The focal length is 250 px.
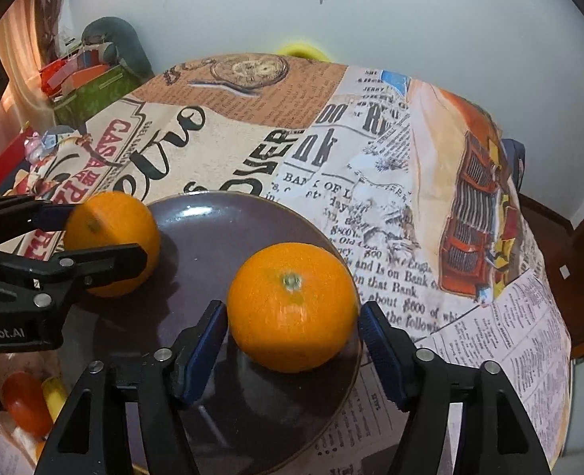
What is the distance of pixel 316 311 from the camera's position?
97 millimetres

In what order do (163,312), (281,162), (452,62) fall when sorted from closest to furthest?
(163,312) → (281,162) → (452,62)

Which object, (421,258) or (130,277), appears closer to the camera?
(130,277)

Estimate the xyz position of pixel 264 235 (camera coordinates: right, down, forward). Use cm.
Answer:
(-1.9, -0.1, 16.8)

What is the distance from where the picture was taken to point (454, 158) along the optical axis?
0.701 feet

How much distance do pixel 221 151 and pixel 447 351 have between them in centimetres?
27.1

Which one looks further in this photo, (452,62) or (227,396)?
(452,62)

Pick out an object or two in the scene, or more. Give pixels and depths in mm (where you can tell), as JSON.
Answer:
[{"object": "dark purple plate", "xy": [227, 228], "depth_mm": 172}, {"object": "yellow banana", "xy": [54, 392]}, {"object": "red tomato", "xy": [26, 406]}]

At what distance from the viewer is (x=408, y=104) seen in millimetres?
273

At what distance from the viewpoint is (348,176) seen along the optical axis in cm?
21.6

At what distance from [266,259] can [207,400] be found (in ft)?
0.27

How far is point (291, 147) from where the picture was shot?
0.777 ft

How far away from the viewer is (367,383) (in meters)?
0.12

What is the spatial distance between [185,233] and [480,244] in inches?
9.58

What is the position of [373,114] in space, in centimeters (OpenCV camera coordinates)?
(9.8, -14.8, 26.0)

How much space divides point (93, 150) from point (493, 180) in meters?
0.53

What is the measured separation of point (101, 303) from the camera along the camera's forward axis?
12.7 cm

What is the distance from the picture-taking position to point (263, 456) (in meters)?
0.08
